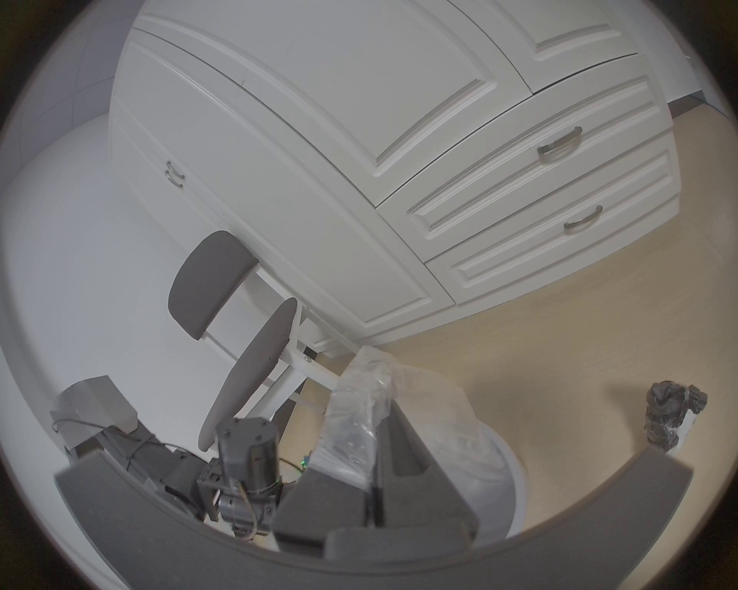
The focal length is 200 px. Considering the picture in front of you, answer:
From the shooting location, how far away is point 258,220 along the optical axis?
20.74 inches

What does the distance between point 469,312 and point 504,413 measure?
0.322 m

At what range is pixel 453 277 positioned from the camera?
0.507 m

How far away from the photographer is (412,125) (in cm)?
29.1

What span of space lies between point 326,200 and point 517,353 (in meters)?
0.596

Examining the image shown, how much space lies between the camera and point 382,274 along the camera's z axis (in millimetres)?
565

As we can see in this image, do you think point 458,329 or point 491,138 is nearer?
point 491,138

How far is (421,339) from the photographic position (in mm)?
703

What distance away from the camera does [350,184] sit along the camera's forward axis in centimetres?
40.3

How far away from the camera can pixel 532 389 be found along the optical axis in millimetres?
333

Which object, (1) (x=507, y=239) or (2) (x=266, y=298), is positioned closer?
(1) (x=507, y=239)

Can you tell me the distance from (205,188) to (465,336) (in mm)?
949

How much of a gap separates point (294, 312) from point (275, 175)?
0.356 m

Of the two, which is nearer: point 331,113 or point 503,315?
point 331,113

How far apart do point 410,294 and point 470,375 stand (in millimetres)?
286

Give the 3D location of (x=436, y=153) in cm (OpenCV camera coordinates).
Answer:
(12.8, -27.0, 31.6)

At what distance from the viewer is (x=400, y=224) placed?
438 mm

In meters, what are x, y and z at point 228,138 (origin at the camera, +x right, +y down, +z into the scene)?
(-0.359, -0.401, 0.356)

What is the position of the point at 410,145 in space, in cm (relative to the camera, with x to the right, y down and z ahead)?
(7.9, -28.5, 31.9)

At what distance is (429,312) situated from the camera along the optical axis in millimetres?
626

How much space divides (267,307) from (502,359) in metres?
0.921

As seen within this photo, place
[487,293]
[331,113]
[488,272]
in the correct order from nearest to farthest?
[331,113] → [488,272] → [487,293]

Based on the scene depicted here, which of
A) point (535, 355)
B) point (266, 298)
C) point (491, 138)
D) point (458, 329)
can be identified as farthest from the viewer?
point (266, 298)
